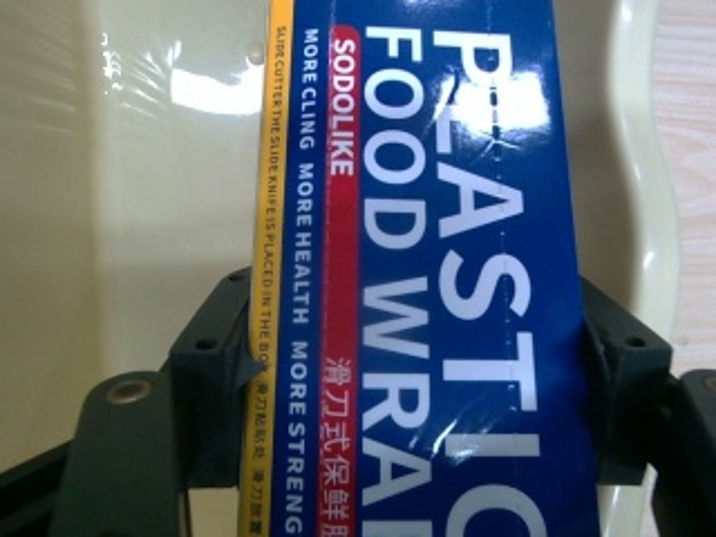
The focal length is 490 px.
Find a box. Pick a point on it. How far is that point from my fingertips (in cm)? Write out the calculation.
Where the fingertips would meet: at (392, 300), depth ~ 11.4 cm
Box: at (419, 430), depth ~ 7.4 cm
Ahead = object depth - fingertip depth = 7.4 - 11.4 = -4.0 cm
Right of the fingertips ~ 0.1 cm
Down from the fingertips ~ 1.7 cm
Straight-line distance = sqrt(ahead**2 + right**2 + down**2) = sqrt((-4.0)**2 + 0.1**2 + 1.7**2) = 4.3 cm
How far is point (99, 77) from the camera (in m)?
0.203
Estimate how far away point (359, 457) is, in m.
0.073
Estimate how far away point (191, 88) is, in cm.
21.1
